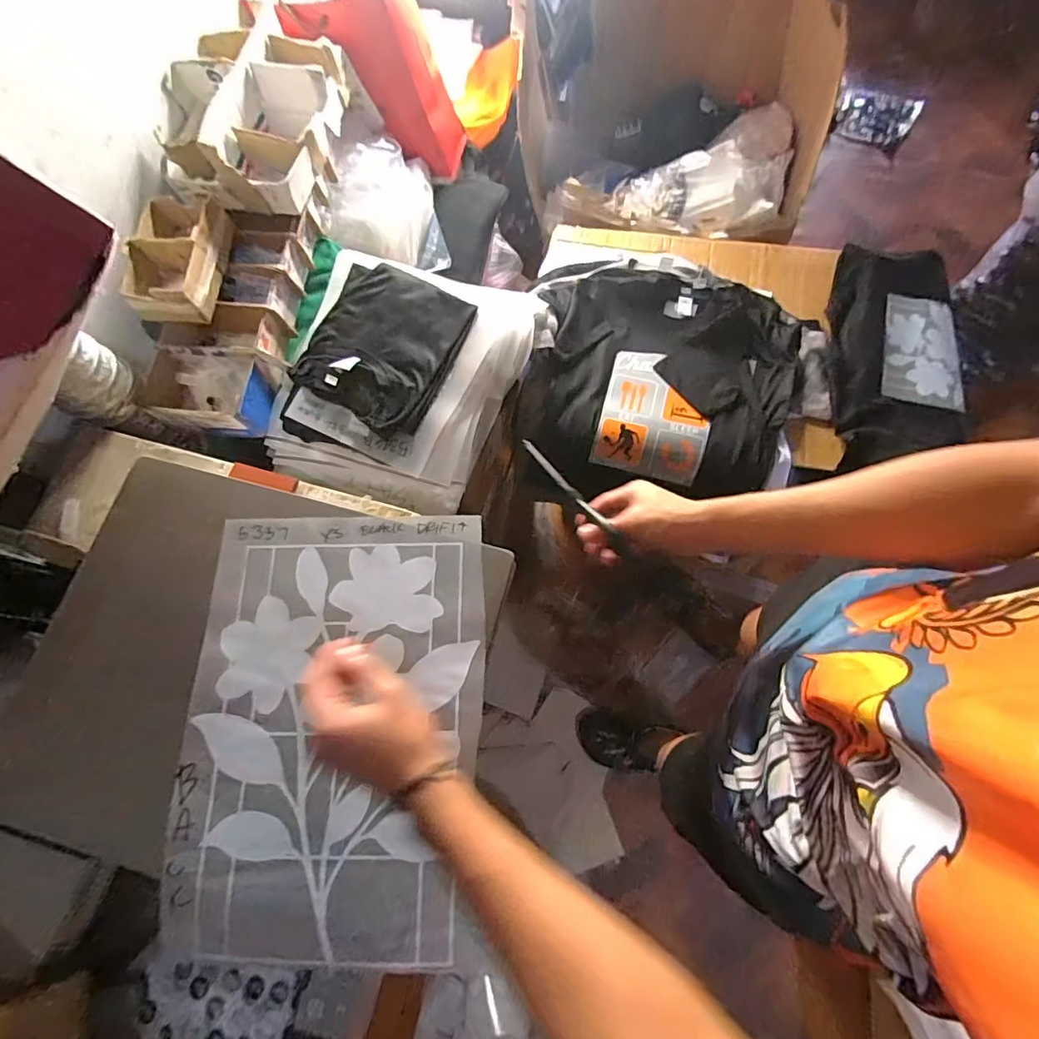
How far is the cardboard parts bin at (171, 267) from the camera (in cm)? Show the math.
Opposite edges: (172, 196), (172, 323)
True span ≈ 18.5 cm
Span in the image = 323 - 196 = 127 px
Focal length ≈ 530 px
Depth = focal length · true span / span in the image = 530 · 18.5 / 127 = 77.2 cm
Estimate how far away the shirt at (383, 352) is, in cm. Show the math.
Opposite edges: (432, 284), (358, 420)
True span ≈ 23.3 cm
Span in the image = √((432 - 358)² + (420 - 284)²) = 155 px
Depth = focal length · true span / span in the image = 530 · 23.3 / 155 = 79.7 cm
